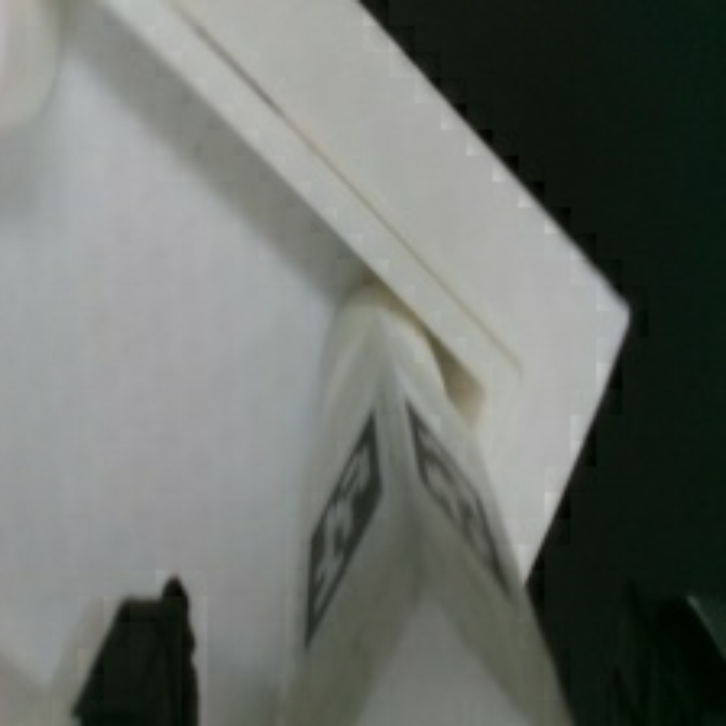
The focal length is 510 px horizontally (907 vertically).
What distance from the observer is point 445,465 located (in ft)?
0.309

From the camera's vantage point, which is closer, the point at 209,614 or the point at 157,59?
the point at 157,59

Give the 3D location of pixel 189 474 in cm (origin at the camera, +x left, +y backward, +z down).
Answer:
(5.4, -15.6, 2.0)

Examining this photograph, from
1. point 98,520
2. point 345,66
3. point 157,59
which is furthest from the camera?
point 98,520

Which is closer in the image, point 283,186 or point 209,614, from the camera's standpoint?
point 283,186

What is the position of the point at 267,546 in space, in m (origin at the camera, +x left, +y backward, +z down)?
(0.032, -0.162, 0.034)

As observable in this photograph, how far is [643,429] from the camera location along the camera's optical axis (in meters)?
0.166

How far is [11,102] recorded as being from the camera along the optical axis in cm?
13.3

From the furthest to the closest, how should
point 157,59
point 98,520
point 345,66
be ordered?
point 98,520
point 157,59
point 345,66

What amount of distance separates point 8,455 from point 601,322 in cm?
16.8

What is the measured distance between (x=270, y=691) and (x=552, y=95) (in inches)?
5.38

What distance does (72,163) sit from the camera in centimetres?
13.9

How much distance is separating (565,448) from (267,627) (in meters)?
0.097

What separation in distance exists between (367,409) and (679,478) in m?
0.125

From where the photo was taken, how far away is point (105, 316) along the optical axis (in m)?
0.146

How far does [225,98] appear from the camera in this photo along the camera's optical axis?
4.54 inches

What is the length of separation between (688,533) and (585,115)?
0.295ft

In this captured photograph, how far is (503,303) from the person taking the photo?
4.99 inches

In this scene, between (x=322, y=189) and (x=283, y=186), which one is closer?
(x=322, y=189)

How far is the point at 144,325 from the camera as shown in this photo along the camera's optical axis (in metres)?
0.148

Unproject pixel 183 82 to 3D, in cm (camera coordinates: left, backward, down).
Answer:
(5.0, -13.8, -4.1)

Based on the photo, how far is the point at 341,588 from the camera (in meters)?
0.080
